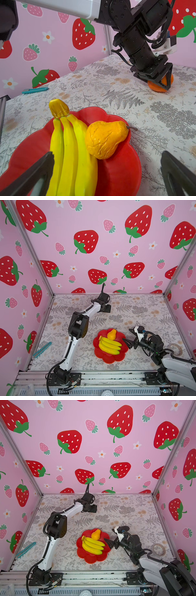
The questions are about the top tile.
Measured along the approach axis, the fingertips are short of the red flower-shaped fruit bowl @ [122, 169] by 0.053 m.
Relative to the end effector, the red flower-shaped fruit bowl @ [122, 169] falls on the right.
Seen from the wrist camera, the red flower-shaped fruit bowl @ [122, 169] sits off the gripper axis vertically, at 0.106 m down.
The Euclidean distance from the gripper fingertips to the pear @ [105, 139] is 0.105 m.
